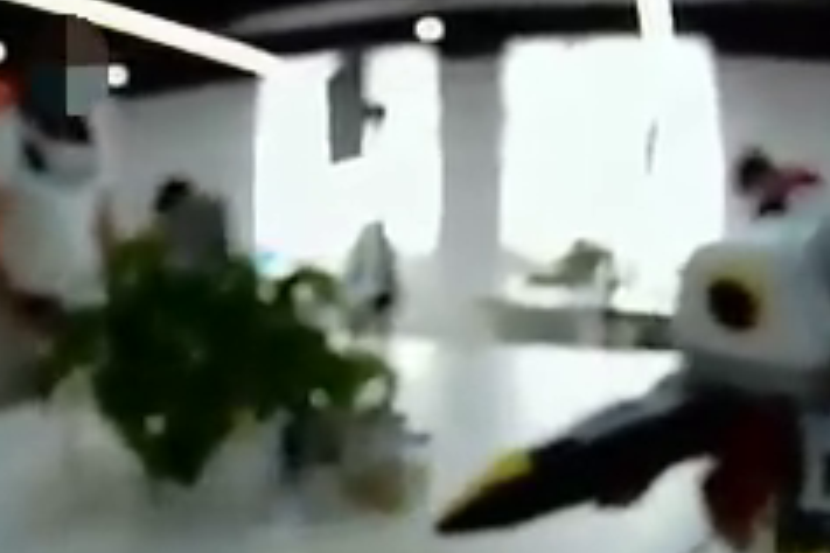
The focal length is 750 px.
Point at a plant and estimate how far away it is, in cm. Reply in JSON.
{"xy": [197, 355], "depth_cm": 73.3}
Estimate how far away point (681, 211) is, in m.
4.625
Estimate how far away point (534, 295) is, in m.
3.482
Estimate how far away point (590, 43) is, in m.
4.798
